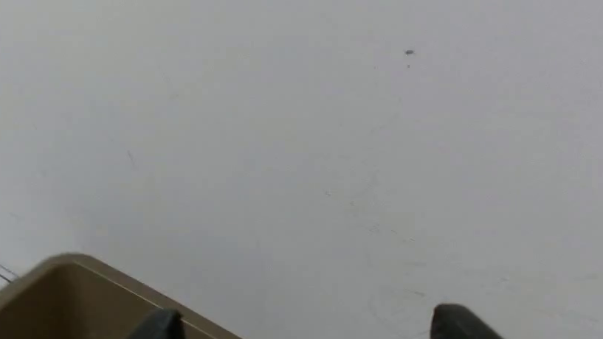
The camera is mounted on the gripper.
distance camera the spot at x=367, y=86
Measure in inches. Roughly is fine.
It's roughly 14 inches from the lens.
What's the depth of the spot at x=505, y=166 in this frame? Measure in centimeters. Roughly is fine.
It's roughly 34 centimeters from the lens.
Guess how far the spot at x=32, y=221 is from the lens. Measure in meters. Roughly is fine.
About 0.64 meters from the camera.
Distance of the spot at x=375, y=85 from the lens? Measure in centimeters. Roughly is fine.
35 centimeters, roughly.
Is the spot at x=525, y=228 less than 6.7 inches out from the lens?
no
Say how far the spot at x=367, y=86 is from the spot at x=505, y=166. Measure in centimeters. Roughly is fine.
Just about 8 centimeters.
